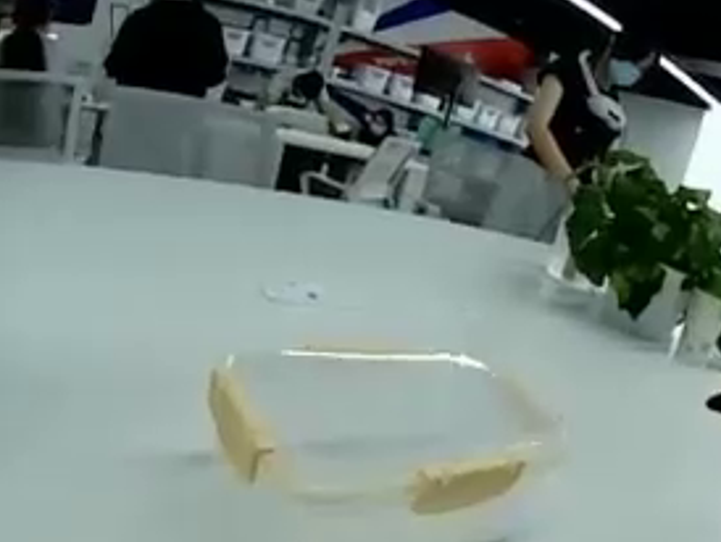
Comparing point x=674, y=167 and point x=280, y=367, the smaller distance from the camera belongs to point x=280, y=367.
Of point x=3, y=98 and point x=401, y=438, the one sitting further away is point x=3, y=98.
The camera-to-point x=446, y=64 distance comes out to 421.8 cm.
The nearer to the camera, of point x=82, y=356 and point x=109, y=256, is point x=82, y=356.
